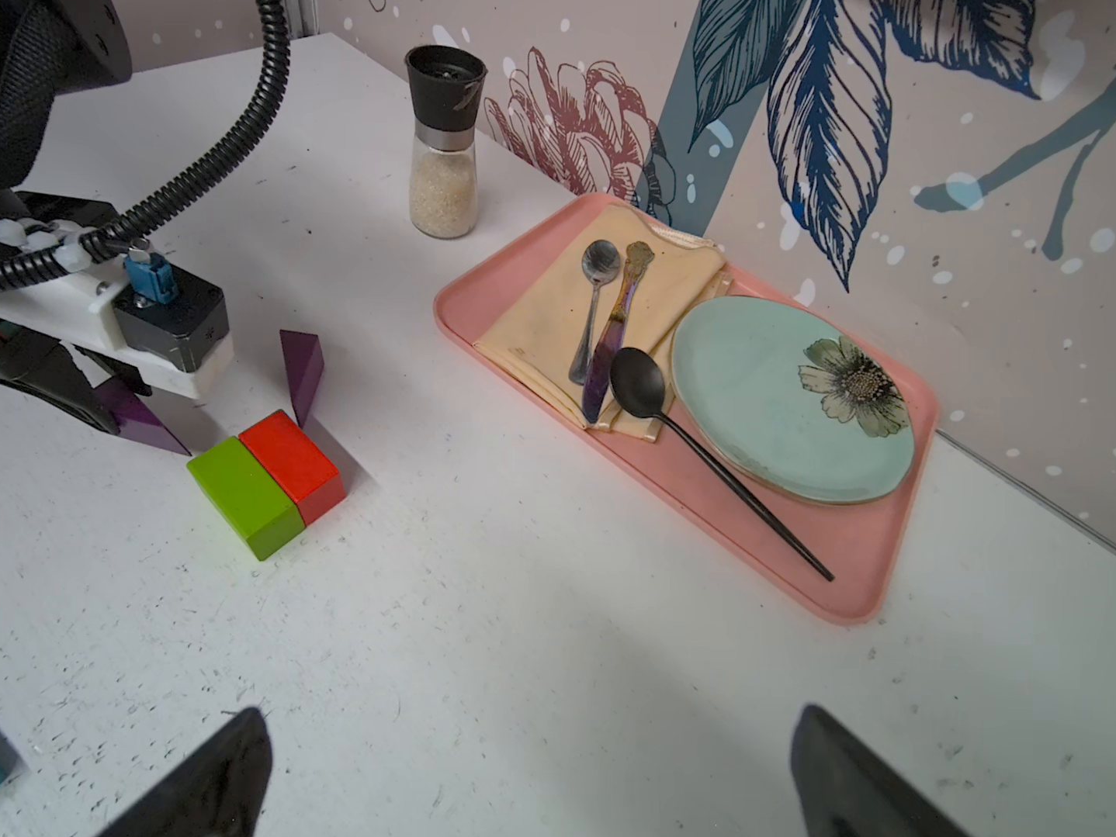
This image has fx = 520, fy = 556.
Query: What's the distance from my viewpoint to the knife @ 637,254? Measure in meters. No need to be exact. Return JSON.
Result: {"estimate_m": 0.51}
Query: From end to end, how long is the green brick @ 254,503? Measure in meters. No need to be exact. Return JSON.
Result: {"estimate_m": 0.07}
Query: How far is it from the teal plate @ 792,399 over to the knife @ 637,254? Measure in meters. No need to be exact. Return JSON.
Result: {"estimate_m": 0.19}
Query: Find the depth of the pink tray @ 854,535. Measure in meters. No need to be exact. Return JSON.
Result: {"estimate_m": 0.37}
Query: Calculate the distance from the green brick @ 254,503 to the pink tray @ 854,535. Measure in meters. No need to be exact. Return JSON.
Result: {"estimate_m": 0.39}
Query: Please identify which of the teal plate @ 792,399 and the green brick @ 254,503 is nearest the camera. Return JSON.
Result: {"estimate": "green brick"}
